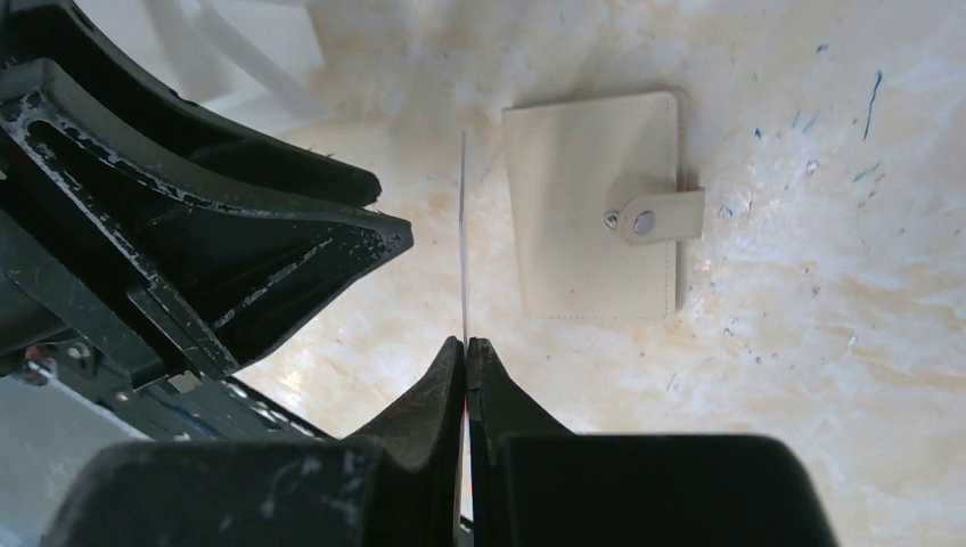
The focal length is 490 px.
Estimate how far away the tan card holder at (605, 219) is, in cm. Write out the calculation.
Physical size ≈ 10.3 cm
Edge pixels: (596, 100), (620, 320)
Size in pixels = √((620 - 596)² + (320 - 100)²) = 221 px
Depth = focal length × physical size / size in pixels = 490 × 10.3 / 221 = 22.8 cm
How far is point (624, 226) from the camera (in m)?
0.216
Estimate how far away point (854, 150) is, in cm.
19.5
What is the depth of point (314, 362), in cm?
33.9
